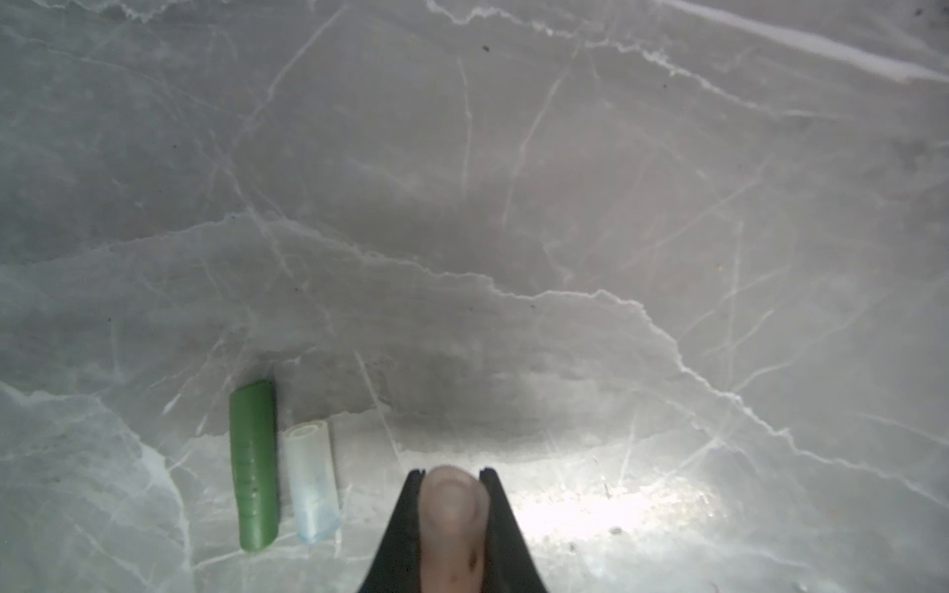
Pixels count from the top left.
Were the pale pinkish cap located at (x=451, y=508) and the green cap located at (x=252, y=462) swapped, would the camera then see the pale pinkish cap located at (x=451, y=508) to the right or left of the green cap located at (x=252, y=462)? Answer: left
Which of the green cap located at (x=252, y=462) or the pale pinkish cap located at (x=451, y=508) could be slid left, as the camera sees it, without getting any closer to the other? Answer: the green cap
